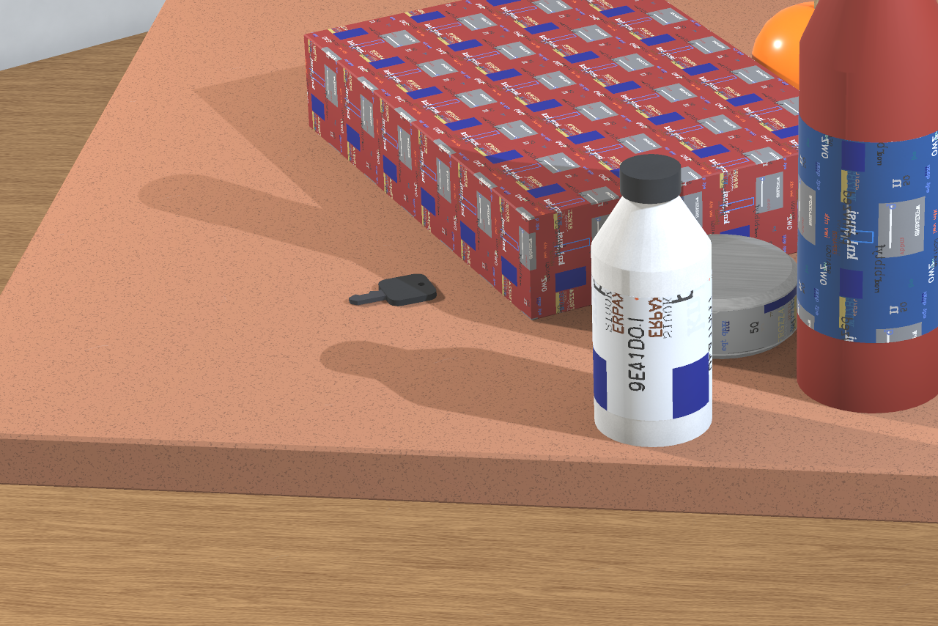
1. Determine whether the bottle @ <651, 311> is wider than 0.032 meters. (Y/N)
Y
2. What depth would a depth sensor at the camera report for the box (meters)? No need to be exact. Leave out the unit.
2.0
